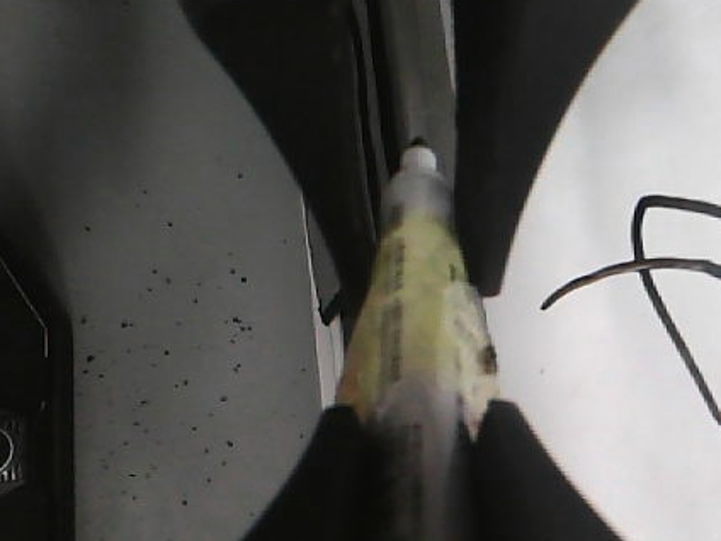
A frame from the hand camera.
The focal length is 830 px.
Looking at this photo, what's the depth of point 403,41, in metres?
Relative to the camera, point 403,41 sits at a depth of 0.315 metres.
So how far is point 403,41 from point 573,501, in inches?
The 3D distance between point 403,41 and point 573,501 comes to 10.0 inches.
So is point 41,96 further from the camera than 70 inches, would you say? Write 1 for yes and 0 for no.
0
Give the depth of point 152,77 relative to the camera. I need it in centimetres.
Relative to the camera, point 152,77 sits at a depth of 115.1 centimetres.
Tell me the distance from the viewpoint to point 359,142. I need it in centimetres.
Along the camera's viewing axis, point 359,142 is 13.3 centimetres out.
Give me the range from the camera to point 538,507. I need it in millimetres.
Point 538,507 sits 85 millimetres from the camera.
